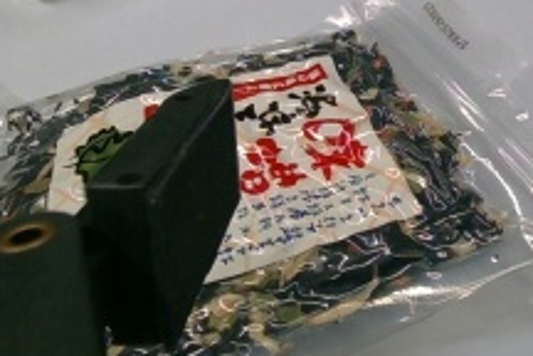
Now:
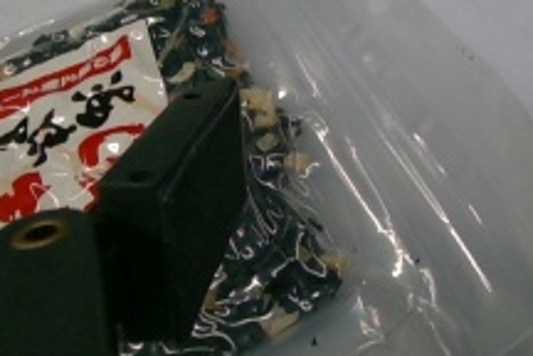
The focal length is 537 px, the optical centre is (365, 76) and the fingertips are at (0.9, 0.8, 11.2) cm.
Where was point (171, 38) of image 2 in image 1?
[352, 71]
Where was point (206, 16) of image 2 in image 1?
[376, 61]
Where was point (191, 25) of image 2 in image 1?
[367, 65]
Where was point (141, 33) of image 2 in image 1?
[329, 64]
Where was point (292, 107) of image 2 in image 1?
[451, 127]
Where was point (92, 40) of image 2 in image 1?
[289, 63]
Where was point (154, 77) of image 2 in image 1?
[348, 93]
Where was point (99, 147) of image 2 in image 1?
[318, 130]
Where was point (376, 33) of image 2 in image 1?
[511, 91]
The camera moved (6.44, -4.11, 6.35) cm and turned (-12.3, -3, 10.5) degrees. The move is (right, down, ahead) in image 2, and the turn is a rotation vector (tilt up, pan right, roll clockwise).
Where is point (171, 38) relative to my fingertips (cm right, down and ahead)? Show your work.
Same point in image 1: (352, 71)
Lens distortion: small
With the camera's turn undone = (352, 71) rotated by (12.3, 3, -10.5) degrees = (369, -46)
Disparity in x = 369 - 171 = 198 px
Pixels from centre = 369 - 365 = 4 px
Depth = (focal length · move right - pixels from centre · move ahead) / disparity = (537 · 6.44 - 4 · 6.35) / 198 = (3458.28 - 25.4) / 198 = 3432.88 / 198 = 17.3 cm
Right of the camera = (x - centre x) · depth / focal length = (171 - 365) · 17.3 / 537 = -6.2 cm
Down from the camera = (y - centre y) · depth / focal length = (38 - 76) · 17.3 / 537 = -1.2 cm
From the fingertips = (right, down, depth) - fingertips = (-6.2, -1.2, 17.3) - (0.9, 0.8, 11.2) = (-7.1, -2.0, 6.1) cm
Between the fingers? no
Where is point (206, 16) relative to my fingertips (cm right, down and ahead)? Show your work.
Same point in image 1: (376, 61)
Lens distortion: small
With the camera's turn undone = (376, 61) rotated by (12.3, 3, -10.5) degrees = (391, -61)
Disparity in x = 391 - 206 = 185 px
Pixels from centre = 391 - 365 = 26 px
Depth = (focal length · move right - pixels from centre · move ahead) / disparity = (537 · 6.44 - 26 · 6.35) / 185 = (3458.28 - 165.1) / 185 = 3293.18 / 185 = 17.8 cm
Right of the camera = (x - centre x) · depth / focal length = (206 - 365) · 17.8 / 537 = -5.3 cm
Down from the camera = (y - centre y) · depth / focal length = (16 - 76) · 17.8 / 537 = -2.0 cm
From the fingertips = (right, down, depth) - fingertips = (-5.3, -2.0, 17.8) - (0.9, 0.8, 11.2) = (-6.2, -2.8, 6.6) cm
Between the fingers? no
